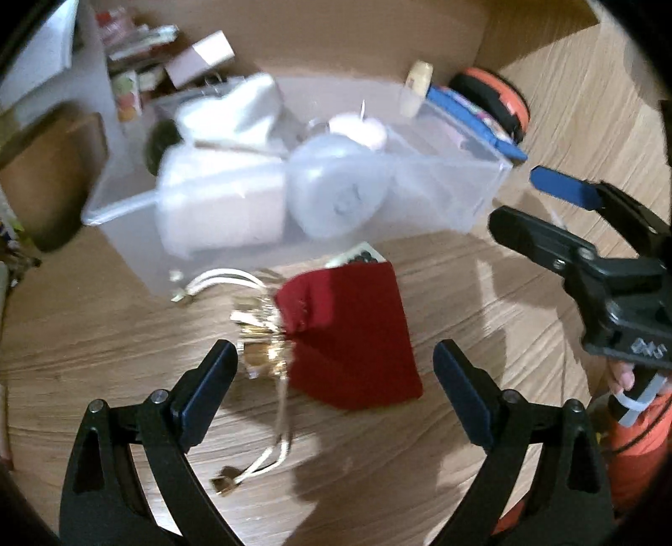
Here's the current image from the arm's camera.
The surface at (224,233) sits 12 centimeters from the camera.
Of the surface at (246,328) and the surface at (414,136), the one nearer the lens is the surface at (246,328).
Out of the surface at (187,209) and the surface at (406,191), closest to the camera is the surface at (187,209).
